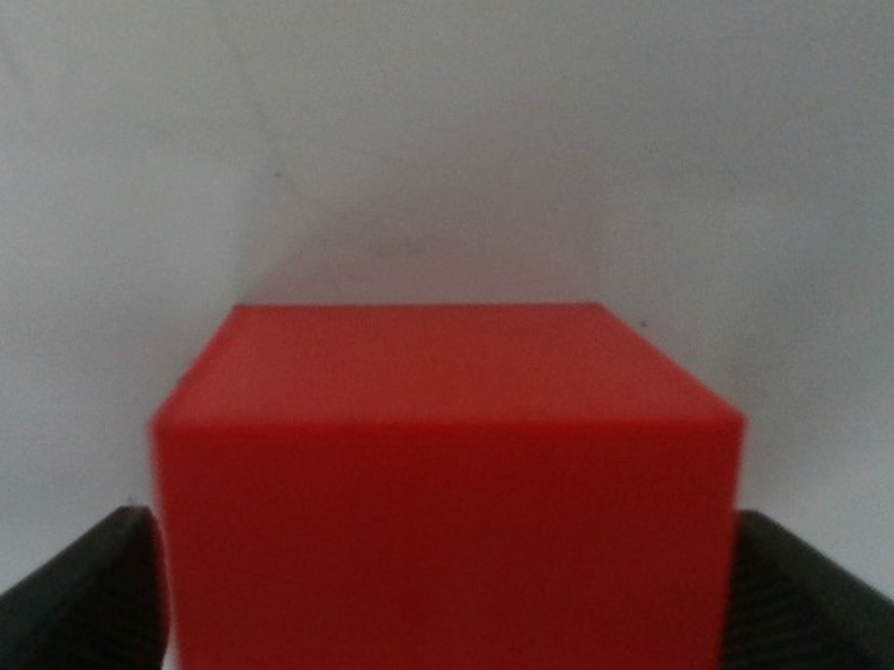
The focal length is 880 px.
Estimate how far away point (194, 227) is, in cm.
11.8
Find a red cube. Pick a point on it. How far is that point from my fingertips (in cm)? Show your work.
Where the fingertips would meet: at (432, 585), depth ≈ 11.9 cm
Red cube: at (449, 467), depth ≈ 8.6 cm
Forward = object depth - fingertip depth = 8.6 - 11.9 = -3.3 cm
Right of the fingertips ≈ 0.0 cm
Down from the fingertips ≈ -2.0 cm
Total distance = √(forward² + right² + down²) = √((-3.3)² + 0.0² + (-2.0)²) = 3.9 cm
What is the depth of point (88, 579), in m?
0.10
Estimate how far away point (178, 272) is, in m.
0.12
